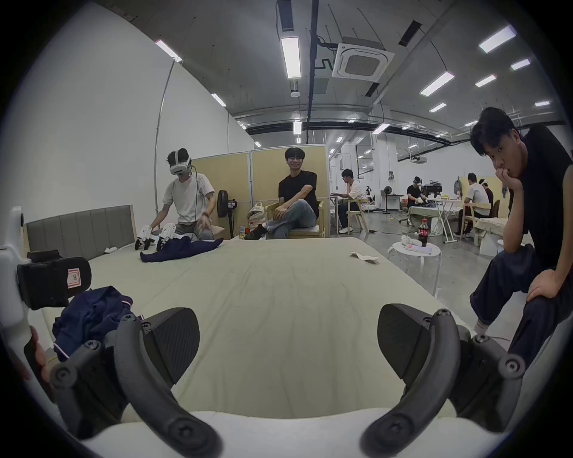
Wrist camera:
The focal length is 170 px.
Query: How far is point (419, 299) from me, looking through this camera?
Result: 0.36 metres
Query: Judge whether point (365, 132) lies more than 20 metres away from the camera. Write 1 for yes and 0 for no.
Result: 0
Query: Point (374, 113) and point (252, 153): which one is nearer to the camera?
Result: Point (252, 153)
